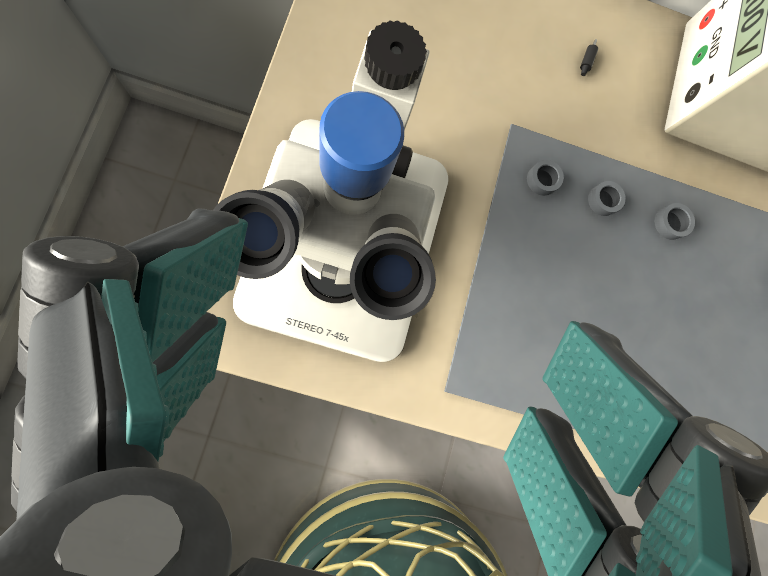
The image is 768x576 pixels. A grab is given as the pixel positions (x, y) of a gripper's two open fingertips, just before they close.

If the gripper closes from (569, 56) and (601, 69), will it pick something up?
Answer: Yes

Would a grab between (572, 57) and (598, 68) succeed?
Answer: Yes

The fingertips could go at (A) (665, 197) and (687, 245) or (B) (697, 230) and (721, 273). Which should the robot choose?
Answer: A

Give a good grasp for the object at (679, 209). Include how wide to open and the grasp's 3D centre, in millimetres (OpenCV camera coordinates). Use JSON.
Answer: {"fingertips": [[659, 199], [683, 247]], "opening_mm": 61, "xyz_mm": [330, -75, 529]}

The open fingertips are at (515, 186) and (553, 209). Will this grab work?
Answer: No

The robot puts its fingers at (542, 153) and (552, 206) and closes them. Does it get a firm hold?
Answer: Yes

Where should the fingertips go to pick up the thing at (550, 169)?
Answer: [[526, 160], [559, 199]]

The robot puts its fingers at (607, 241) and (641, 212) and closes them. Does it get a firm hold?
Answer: No

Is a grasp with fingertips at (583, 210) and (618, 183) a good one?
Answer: Yes

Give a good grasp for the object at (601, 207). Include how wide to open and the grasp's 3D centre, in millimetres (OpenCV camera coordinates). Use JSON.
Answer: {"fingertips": [[589, 178], [617, 221]], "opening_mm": 58, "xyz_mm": [249, -100, 522]}

